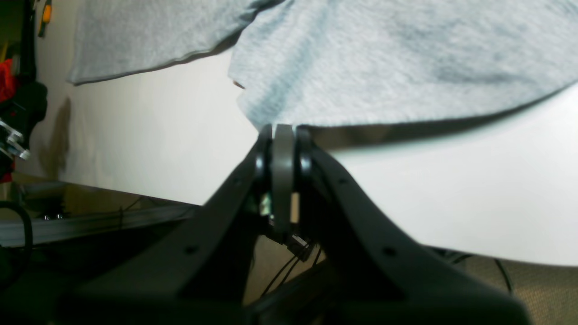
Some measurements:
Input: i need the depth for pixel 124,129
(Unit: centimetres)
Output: 30
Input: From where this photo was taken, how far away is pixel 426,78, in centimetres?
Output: 11
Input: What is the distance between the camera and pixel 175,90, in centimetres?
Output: 23
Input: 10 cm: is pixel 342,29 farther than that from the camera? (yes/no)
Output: Yes
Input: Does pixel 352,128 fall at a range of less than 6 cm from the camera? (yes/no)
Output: No
